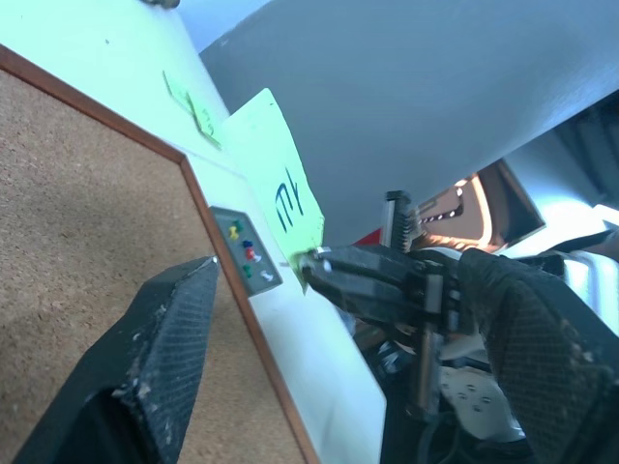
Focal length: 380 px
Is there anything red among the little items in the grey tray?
Yes, there is a red one in the tray.

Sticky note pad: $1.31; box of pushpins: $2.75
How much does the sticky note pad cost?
The sticky note pad costs $1.31.

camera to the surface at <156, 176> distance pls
283 millimetres

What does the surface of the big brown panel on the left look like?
Speckled and grainy, like cork

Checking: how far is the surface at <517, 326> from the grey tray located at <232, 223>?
337 millimetres

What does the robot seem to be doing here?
It seems to be handling a sticky note, perhaps to pin it to the cork board.

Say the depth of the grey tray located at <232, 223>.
389 millimetres

